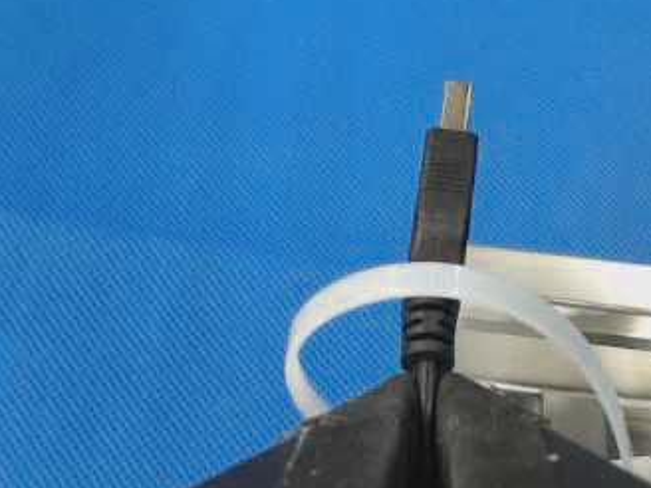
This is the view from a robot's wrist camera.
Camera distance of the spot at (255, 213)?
26.3 cm
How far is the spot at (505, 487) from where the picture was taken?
11.0 cm
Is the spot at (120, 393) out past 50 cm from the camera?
nope
